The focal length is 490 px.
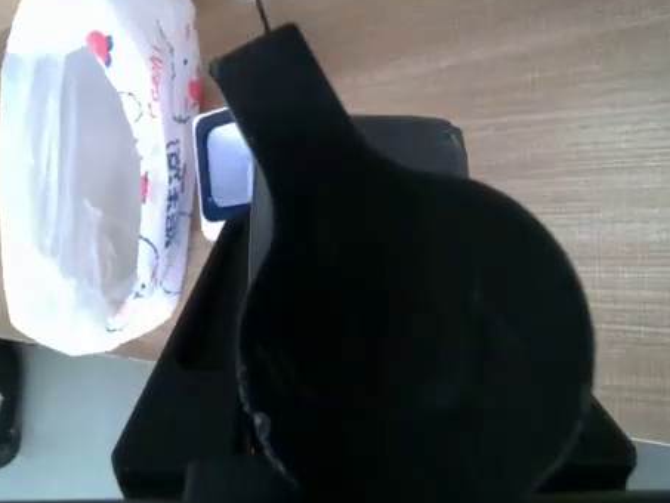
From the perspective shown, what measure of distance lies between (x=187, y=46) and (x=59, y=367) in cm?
130.2

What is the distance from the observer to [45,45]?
0.441m

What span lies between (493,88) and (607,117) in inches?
3.04

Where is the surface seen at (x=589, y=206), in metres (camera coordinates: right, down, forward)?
(0.161, -0.029, 0.320)

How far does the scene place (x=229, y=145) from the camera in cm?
38.5

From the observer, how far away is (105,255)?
1.739 feet

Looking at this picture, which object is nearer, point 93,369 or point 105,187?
point 105,187

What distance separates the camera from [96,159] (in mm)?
529

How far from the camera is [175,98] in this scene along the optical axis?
44.1cm

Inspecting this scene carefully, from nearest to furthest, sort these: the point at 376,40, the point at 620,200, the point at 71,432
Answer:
the point at 620,200, the point at 376,40, the point at 71,432

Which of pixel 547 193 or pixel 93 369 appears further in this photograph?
pixel 93 369

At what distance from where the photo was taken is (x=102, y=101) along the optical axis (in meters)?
0.523

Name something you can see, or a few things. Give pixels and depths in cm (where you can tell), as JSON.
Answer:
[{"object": "bag", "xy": [88, 204], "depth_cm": 52.5}, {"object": "dark box", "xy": [422, 142]}]

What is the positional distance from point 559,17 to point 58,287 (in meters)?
0.493

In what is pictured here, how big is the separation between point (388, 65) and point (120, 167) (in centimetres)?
32.8

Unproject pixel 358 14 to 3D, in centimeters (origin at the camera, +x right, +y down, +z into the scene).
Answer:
(2.0, -21.0, 42.3)

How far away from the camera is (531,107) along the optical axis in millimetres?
344

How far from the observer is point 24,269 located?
1.472 ft
